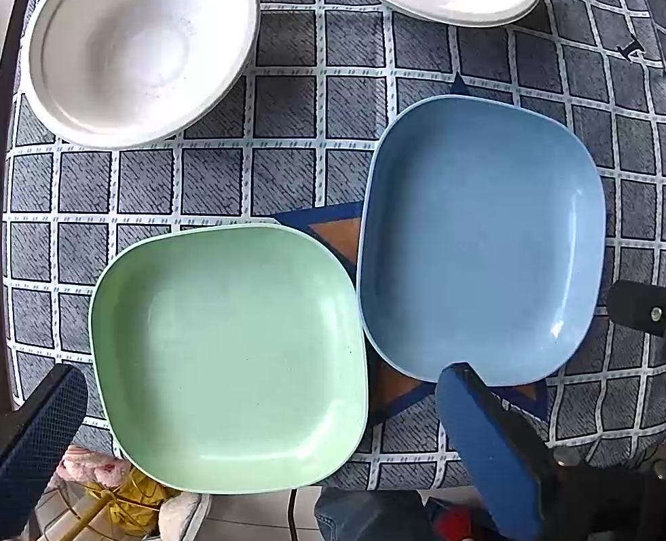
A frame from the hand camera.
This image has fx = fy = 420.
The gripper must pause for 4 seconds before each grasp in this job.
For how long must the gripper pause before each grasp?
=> 4 seconds
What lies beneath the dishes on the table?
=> The dishes are resting on a checked tablecloth.
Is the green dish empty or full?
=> Empty
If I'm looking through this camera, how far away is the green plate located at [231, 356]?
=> Approx. 229mm
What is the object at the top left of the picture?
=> A white bowl
